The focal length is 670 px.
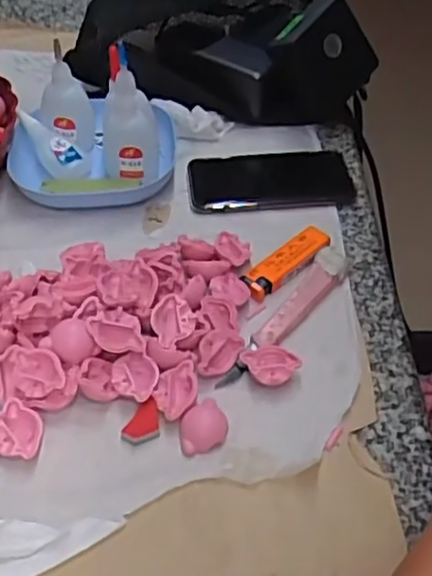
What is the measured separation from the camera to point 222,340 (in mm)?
430

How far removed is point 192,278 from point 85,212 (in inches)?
5.10

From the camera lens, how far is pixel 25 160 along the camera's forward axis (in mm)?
581

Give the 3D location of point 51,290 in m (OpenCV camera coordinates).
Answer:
(-0.108, 0.001, 0.443)

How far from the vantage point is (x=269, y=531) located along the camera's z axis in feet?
1.199

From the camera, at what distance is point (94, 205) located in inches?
21.22

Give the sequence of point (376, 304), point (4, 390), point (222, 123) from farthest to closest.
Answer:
point (222, 123), point (376, 304), point (4, 390)

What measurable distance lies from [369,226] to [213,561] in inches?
11.45

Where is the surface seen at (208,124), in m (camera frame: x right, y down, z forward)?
(-0.006, -0.148, 0.599)

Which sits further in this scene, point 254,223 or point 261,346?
point 254,223

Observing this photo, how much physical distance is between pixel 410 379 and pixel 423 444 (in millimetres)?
47

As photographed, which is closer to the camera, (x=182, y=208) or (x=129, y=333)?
(x=129, y=333)

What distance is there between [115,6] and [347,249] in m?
0.363

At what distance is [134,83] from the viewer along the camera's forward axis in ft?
1.803

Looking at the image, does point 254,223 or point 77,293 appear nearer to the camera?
point 77,293

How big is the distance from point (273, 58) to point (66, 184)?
215 millimetres

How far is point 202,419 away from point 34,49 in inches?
20.74

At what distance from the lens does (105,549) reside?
0.358 m

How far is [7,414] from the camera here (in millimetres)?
401

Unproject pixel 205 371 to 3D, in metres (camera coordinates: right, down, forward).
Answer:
(-0.007, 0.053, 0.427)

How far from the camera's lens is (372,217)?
0.541m

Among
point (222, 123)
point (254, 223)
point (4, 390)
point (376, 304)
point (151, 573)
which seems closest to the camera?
point (151, 573)

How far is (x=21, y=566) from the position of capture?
350mm
